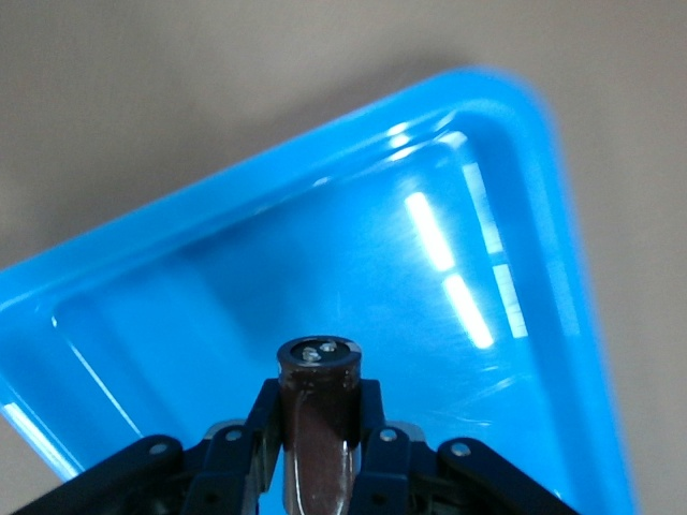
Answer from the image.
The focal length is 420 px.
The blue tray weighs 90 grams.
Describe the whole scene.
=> A black gripper holds a dark brown cylinder upright in its jaws. Below it is a shiny blue plastic tray with rounded corners and bright light reflections. The tray rests on a plain beige-grey surface.
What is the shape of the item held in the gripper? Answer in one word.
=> Cylindrical
What depth would a depth sensor at the camera report for the dark electrolytic capacitor at (317, 472) in millimetres? A rough figure will do. Format: JSON
=> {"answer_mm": 141}
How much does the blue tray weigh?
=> 90 grams
Which one is closer up, the spot at (660, 186) or the spot at (433, 457)? Format: JSON
=> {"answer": "spot at (433, 457)"}
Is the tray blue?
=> Yes, the tray is blue.
Estimate depth: the spot at (373, 390). Give it in millimetres. A rough figure will do. Format: JSON
=> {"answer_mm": 151}
